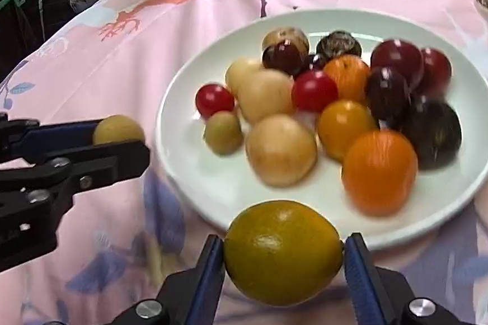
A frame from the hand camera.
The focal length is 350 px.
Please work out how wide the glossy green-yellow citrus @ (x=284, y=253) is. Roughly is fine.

Roughly 4 centimeters.

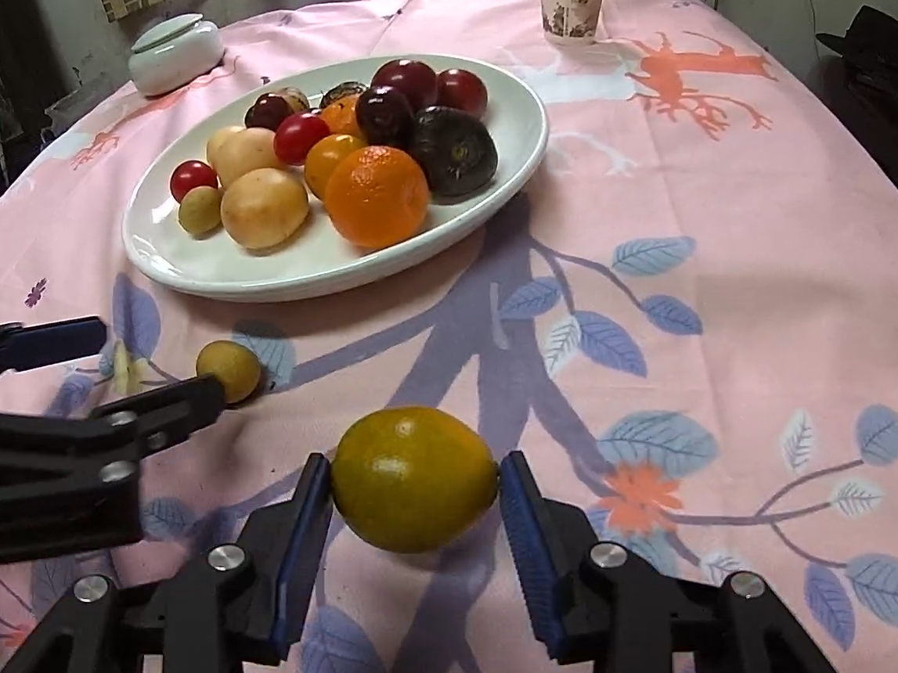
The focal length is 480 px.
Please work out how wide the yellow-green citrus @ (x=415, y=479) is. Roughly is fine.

Roughly 4 centimeters.

